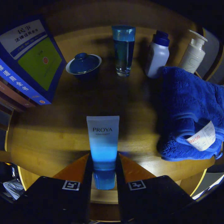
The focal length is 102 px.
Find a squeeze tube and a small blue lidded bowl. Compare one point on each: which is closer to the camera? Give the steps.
Squeeze tube: at (103, 146), depth ~ 10.5 cm
Small blue lidded bowl: at (84, 64), depth ~ 16.8 cm
Depths: 10.5 < 16.8
Answer: squeeze tube
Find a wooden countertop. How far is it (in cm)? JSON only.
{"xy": [53, 137], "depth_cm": 17.8}
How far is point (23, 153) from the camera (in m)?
0.168
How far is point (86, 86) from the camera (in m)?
0.215
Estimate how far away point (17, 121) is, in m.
0.203
